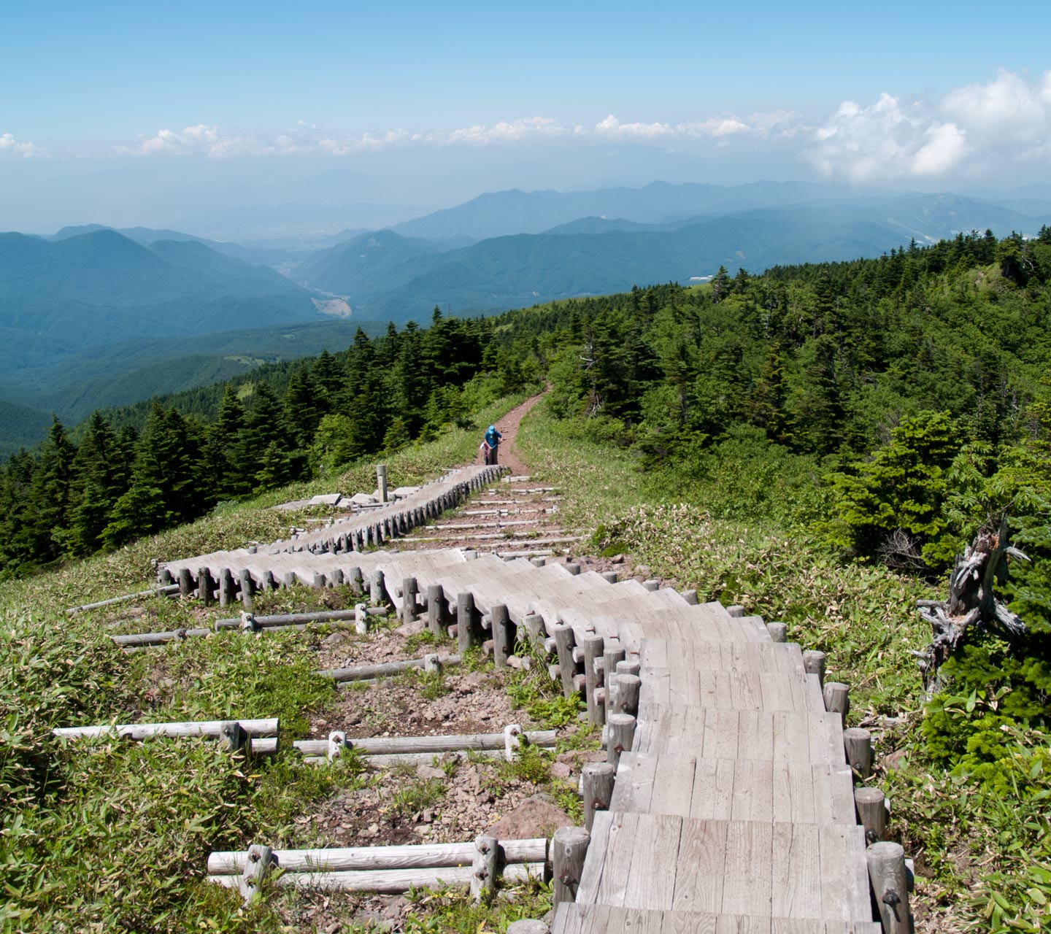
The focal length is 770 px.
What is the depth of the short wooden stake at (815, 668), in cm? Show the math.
Edge pixels: (823, 651), (823, 687)
True size ≈ 29.7 cm
Apparent size = 687 − 651 = 36 px
Distance from the camera = focal length × true size ÷ apparent size = 770 × 29.7 ÷ 36 = 635.2 cm
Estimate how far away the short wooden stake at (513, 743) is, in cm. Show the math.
Edge pixels: (510, 724), (512, 761)
True size ≈ 34.5 cm
Apparent size = √((512 − 510)² + (761 − 724)²) = 37 px
Distance from the camera = focal length × true size ÷ apparent size = 770 × 34.5 ÷ 37 = 718.0 cm
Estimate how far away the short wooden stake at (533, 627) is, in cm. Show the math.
Edge pixels: (530, 613), (538, 644)
True size ≈ 34.9 cm
Apparent size = √((538 − 530)² + (644 − 613)²) = 32 px
Distance from the camera = focal length × true size ÷ apparent size = 770 × 34.9 ÷ 32 = 839.8 cm
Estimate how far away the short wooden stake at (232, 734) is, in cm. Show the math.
Edge pixels: (234, 720), (234, 751)
True size ≈ 26.0 cm
Apparent size = 751 − 720 = 31 px
Distance from the camera = focal length × true size ÷ apparent size = 770 × 26.0 ÷ 31 = 645.8 cm
